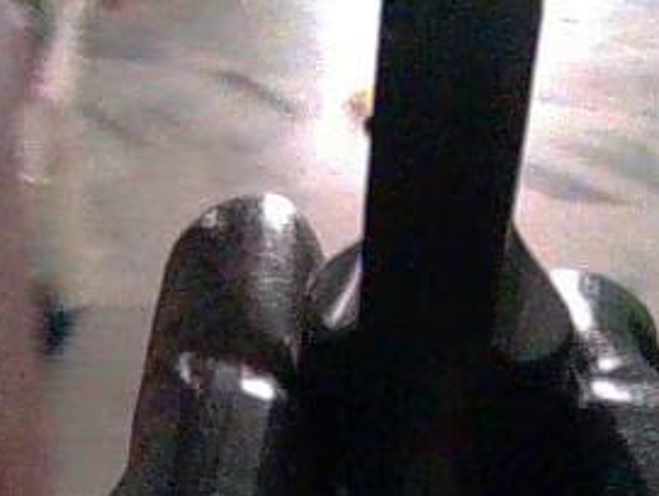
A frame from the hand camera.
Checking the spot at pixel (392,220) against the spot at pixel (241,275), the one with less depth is the spot at pixel (392,220).
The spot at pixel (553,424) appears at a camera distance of 7.5 cm.
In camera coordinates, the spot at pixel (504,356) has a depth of 7.0 cm.
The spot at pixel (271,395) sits 7.4 cm from the camera.
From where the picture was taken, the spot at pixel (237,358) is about 7.6 cm away.
